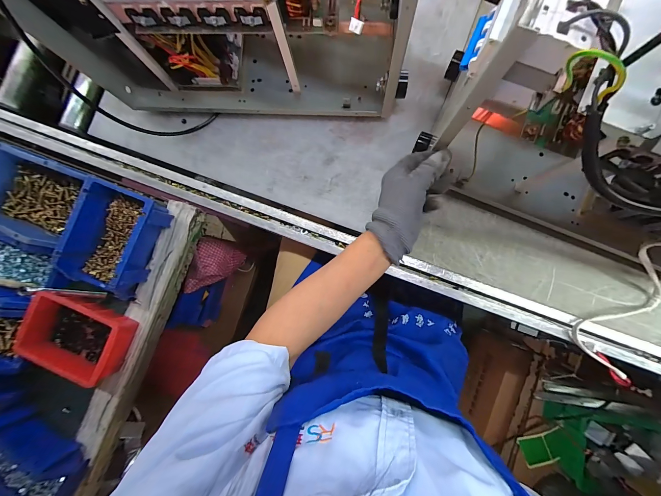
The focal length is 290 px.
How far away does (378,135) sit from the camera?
49.3 centimetres

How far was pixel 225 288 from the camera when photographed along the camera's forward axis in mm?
815

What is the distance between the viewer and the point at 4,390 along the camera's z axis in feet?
1.523

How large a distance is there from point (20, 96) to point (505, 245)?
0.941m

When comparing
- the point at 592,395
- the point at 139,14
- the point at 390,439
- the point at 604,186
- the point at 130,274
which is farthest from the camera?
the point at 592,395

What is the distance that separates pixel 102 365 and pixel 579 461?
1021mm

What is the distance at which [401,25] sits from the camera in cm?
30.6

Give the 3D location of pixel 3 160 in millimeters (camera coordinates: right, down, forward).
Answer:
(-555, -147, 492)

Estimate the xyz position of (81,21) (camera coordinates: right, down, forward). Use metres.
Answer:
(-0.319, -0.290, 0.373)

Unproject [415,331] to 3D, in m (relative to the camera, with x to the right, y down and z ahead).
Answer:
(0.161, 0.159, 0.549)

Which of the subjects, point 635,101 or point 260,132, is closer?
point 635,101

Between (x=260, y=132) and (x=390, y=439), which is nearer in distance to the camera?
(x=390, y=439)

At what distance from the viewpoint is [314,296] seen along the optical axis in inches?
13.35

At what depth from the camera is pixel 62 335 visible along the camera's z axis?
470 mm

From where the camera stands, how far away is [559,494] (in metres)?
0.727

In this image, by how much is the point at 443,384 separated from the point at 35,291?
0.685m

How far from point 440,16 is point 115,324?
0.731 metres

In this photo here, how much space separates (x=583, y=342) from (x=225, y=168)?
0.633 meters

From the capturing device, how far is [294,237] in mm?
496

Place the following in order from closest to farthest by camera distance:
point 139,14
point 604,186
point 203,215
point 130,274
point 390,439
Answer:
point 390,439 → point 604,186 → point 139,14 → point 130,274 → point 203,215

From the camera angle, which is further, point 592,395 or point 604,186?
point 592,395

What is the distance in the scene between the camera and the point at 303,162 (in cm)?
50.5

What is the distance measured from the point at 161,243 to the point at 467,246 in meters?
0.502
